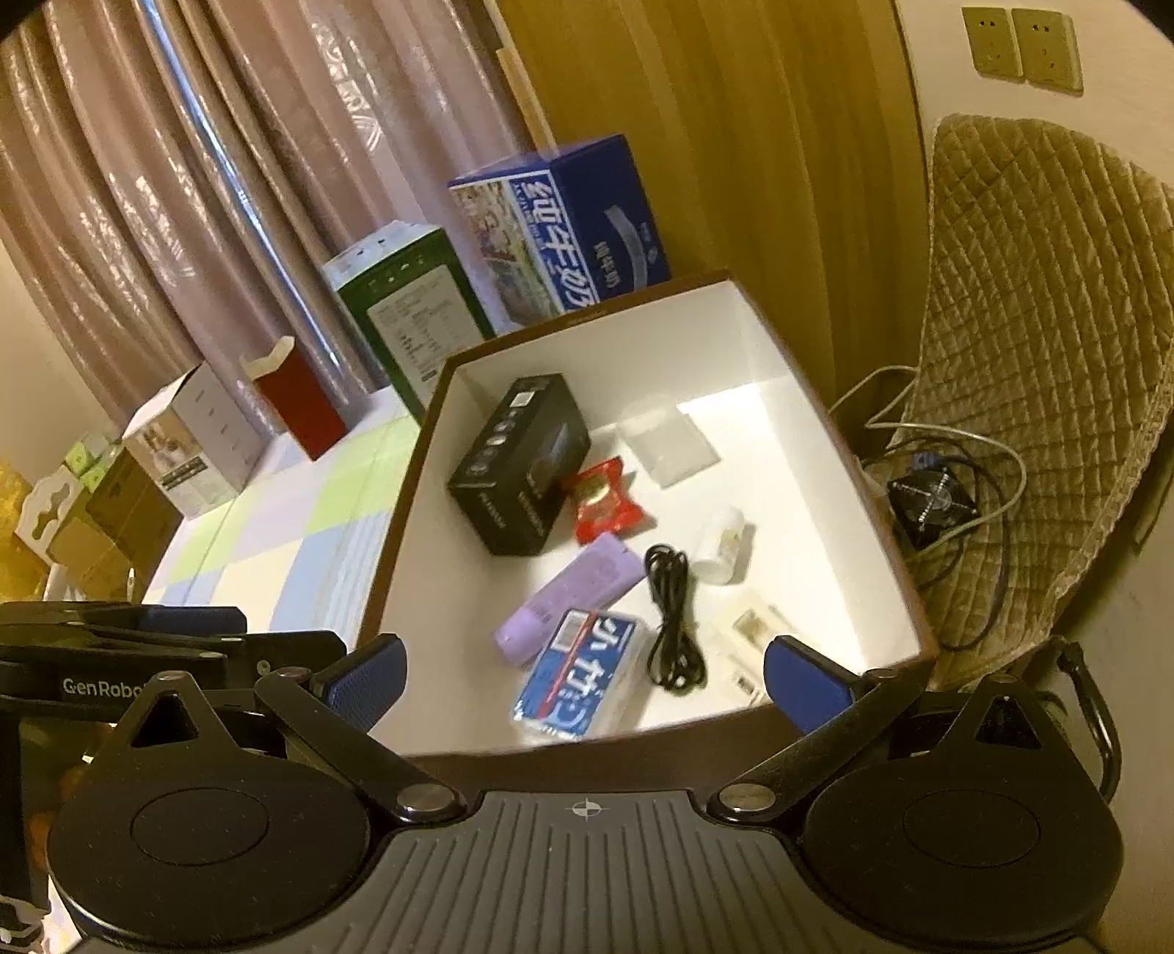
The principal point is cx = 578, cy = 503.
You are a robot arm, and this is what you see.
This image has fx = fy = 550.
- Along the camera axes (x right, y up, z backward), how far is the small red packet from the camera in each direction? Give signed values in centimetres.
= 1.4, 0.0, -38.8
